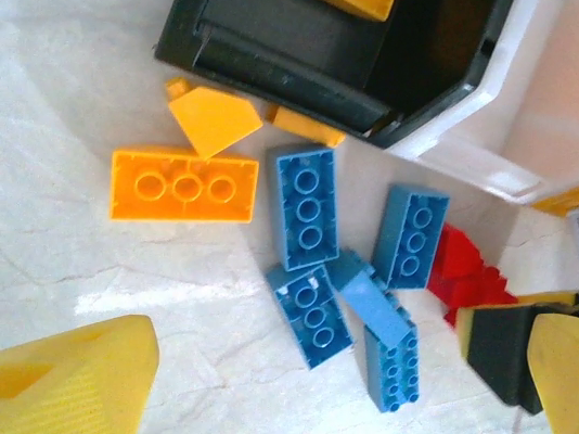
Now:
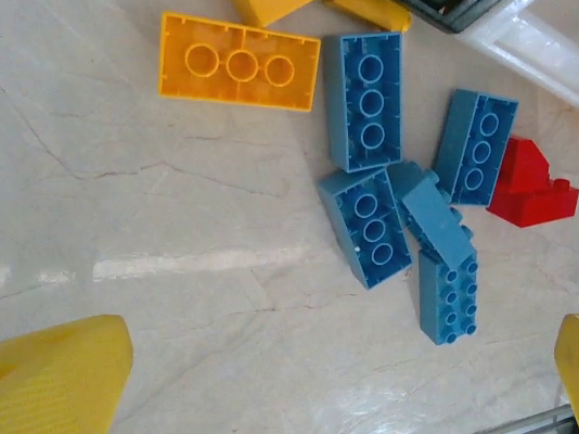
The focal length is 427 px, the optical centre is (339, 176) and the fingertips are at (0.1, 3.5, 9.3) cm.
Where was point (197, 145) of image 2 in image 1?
[149, 248]
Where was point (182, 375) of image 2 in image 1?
out of view
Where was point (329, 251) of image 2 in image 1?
[276, 331]
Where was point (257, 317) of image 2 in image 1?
[209, 394]
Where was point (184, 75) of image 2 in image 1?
[134, 200]
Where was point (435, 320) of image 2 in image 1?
[379, 391]
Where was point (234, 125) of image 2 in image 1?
[184, 228]
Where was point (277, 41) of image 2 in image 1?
[218, 166]
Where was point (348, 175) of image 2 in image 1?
[288, 273]
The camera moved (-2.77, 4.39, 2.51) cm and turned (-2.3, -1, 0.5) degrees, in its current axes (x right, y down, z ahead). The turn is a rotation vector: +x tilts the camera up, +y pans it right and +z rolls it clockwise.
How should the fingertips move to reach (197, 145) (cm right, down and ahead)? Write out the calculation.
Same point in image 1: (149, 248)
Lens distortion: small
With the camera's turn undone = (149, 248) rotated by (2.3, 1, -0.5) degrees = (160, 232)
Parallax in y = 232 − 145 = 87 px
Pixels from centre = 232 − 176 = 56 px
Depth = (focal length × move down − pixels from centre × move ahead) / parallax = (427 × 4.39 − 56 × 2.51) / 87 = (1874.53 − 140.56) / 87 = 1733.97 / 87 = 19.9 cm
Right of the camera = (x − centre x) × depth / focal length = (197 − 339) × 19.9 / 427 = -6.6 cm
Down from the camera = (y − centre y) × depth / focal length = (145 − 176) × 19.9 / 427 = -1.4 cm
Offset = (right, down, depth) − fingertips = (-6.6, -1.4, 19.9) − (0.1, 3.5, 9.3) = (-6.7, -4.9, 10.6) cm
Between the fingers? no
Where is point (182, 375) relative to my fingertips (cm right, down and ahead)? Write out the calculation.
Same point in image 1: out of view, so can't triangulate
Depth ≈ 22.9 cm
Right of the camera ≈ -8.5 cm
Down from the camera ≈ 10.8 cm
Offset = (right, down, depth) − fingertips = (-8.5, 10.8, 22.9) − (0.1, 3.5, 9.3) = (-8.6, 7.3, 13.6) cm
Between the fingers? no
